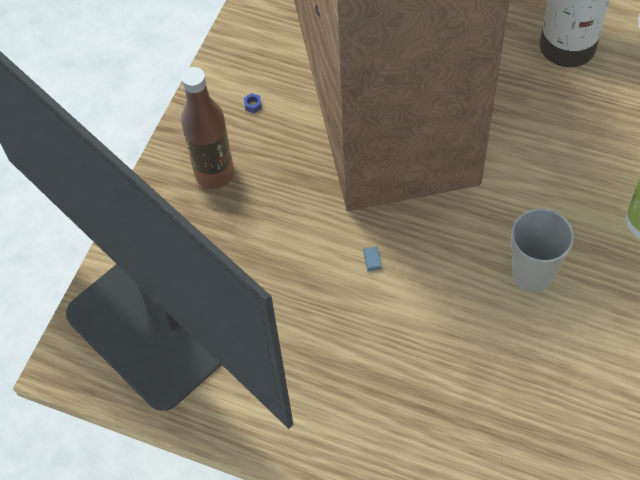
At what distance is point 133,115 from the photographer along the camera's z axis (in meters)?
2.883

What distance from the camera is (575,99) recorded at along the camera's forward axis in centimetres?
174.6

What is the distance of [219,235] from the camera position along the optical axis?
1.653m

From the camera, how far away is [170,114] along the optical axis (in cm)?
176.3

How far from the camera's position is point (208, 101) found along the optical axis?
1545 mm

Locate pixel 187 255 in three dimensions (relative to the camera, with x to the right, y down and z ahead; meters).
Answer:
(-0.136, 0.016, 1.181)

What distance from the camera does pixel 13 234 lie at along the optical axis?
8.944ft

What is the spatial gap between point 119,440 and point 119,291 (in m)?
0.941

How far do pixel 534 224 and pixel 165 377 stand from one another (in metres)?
0.537

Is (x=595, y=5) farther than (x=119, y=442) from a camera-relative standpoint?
No

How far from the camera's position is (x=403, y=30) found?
1337 mm

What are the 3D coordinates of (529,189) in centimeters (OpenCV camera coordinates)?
(30.4, -7.3, 167.0)

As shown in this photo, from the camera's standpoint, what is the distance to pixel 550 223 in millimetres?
1542

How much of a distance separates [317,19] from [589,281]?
1.764 feet

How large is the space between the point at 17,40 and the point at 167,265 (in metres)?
1.929

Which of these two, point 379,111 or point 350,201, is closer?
point 379,111

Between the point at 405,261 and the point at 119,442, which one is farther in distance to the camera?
the point at 119,442
